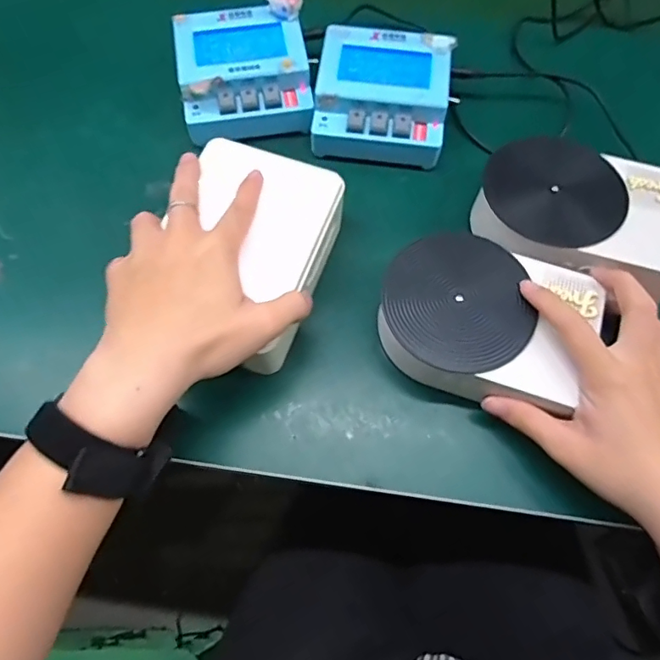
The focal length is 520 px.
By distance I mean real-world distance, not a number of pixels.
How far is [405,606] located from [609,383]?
26.1cm

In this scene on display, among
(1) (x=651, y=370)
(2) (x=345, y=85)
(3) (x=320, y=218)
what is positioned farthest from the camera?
(2) (x=345, y=85)

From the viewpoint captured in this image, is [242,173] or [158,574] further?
[158,574]

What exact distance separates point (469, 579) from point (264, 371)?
0.829 feet

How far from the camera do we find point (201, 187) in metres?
0.340

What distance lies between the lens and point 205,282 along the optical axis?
28.7 cm

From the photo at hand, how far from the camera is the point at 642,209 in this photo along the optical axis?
0.360m

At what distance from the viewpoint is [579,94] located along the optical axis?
43.3 centimetres

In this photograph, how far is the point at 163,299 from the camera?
0.914 ft

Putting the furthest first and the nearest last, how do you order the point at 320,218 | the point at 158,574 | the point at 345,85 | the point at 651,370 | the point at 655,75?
the point at 158,574, the point at 655,75, the point at 345,85, the point at 320,218, the point at 651,370

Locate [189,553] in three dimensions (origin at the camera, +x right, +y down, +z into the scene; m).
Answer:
(-0.250, 0.398, 0.929)

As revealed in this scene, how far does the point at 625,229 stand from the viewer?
1.160 ft

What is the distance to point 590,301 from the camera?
13.23 inches

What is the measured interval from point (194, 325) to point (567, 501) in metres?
0.252

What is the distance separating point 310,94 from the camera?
42.0 cm

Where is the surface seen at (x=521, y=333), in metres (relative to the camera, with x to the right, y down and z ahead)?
(0.118, 0.002, 0.325)

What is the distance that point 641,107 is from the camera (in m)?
0.461

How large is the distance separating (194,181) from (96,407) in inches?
6.46

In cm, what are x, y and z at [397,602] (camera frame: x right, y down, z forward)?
(5.6, 22.8, 43.7)

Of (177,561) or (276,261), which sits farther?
(177,561)

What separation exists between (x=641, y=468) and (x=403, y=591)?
23.8cm

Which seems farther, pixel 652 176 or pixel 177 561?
pixel 177 561
